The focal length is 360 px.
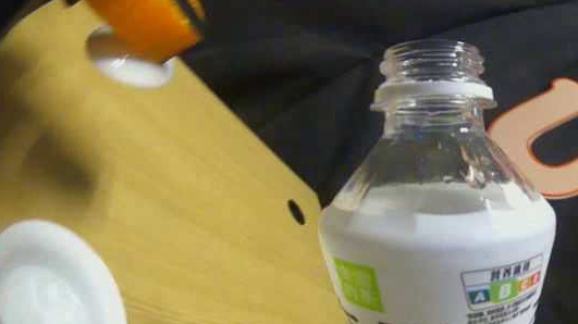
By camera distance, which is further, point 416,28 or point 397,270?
point 416,28

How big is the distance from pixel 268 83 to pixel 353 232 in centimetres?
91.8

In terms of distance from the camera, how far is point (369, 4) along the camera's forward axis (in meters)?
0.86

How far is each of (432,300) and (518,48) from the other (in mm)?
808

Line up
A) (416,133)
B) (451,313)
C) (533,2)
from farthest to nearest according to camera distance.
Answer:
(533,2)
(416,133)
(451,313)

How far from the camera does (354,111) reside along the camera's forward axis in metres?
0.80

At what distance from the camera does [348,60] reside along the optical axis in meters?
0.85

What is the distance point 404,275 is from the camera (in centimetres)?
6.0

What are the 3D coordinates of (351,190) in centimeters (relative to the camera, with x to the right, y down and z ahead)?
(1.5, 0.8, 8.1)

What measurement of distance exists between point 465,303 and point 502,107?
2.261 ft

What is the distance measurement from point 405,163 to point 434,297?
0.03 metres

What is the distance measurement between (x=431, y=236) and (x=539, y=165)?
1.854 feet

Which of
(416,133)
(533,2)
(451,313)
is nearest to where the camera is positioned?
(451,313)

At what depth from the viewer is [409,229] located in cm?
6.1

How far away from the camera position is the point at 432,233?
0.191 feet

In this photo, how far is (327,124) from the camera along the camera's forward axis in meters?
0.83

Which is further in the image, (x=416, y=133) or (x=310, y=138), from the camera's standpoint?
(x=310, y=138)

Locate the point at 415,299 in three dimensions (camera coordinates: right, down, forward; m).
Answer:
(0.024, 0.031, 0.060)

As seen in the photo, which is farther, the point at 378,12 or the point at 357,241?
the point at 378,12

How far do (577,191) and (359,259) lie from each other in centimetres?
53.7

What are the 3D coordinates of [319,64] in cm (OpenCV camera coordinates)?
(5.6, -28.4, 88.0)

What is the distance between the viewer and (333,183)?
782mm

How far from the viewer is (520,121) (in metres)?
0.55
